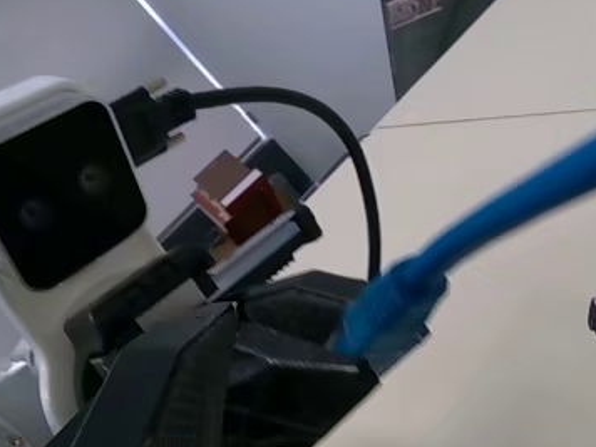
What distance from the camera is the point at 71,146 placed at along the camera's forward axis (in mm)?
173

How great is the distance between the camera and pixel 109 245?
7.05 inches

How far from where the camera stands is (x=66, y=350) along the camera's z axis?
178 millimetres

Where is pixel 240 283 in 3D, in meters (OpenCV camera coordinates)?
(-0.017, 0.018, 0.197)

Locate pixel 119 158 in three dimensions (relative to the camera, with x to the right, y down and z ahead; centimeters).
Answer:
(-4.7, -1.7, 18.1)

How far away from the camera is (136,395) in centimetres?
7.0

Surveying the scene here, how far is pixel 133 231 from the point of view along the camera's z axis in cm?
18.2

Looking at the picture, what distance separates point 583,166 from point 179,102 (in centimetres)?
15.1

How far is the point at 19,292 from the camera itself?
0.562 feet

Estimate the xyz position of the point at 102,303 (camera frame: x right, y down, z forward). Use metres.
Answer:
(-0.053, 0.022, 0.183)

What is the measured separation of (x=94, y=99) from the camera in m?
0.176

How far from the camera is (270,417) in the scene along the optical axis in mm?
139

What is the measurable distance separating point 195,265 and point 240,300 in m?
0.017

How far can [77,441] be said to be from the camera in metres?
0.065
